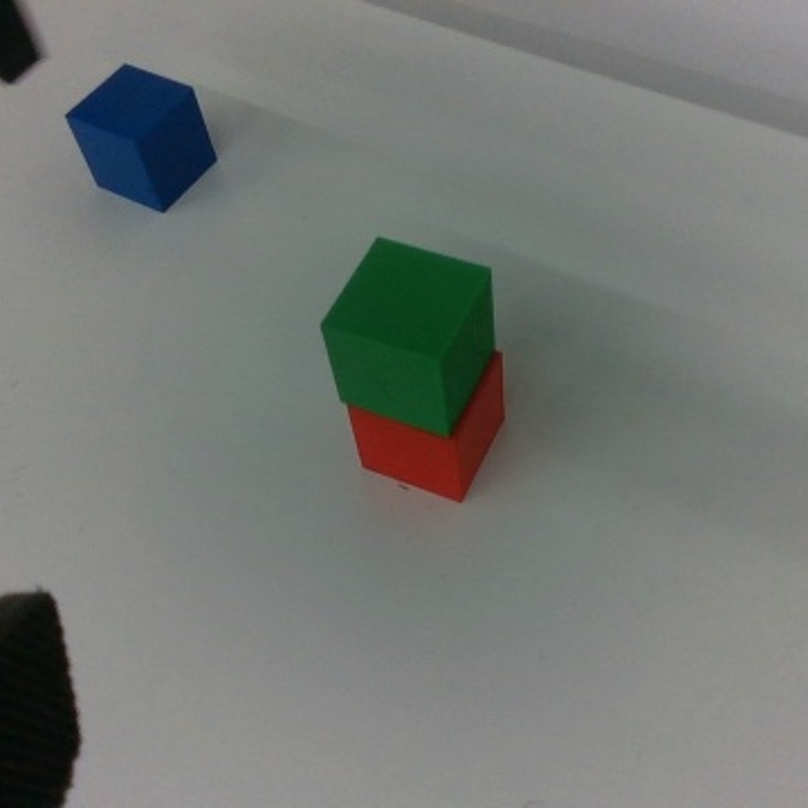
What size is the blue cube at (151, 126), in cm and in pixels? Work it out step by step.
True size ≈ 7.5 cm
Opposite edges: (97, 181), (191, 88)
Apparent size = √((191 − 97)² + (181 − 88)²) = 132 px
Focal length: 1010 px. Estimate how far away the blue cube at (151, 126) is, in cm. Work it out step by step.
Distance from the camera = focal length × true size ÷ apparent size = 1010 × 7.5 ÷ 132 = 57.4 cm
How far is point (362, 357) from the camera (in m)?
0.389
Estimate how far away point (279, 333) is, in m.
0.501
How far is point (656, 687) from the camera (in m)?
0.394
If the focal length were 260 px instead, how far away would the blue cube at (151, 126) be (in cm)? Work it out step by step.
Distance from the camera = focal length × true size ÷ apparent size = 260 × 7.5 ÷ 132 = 14.8 cm
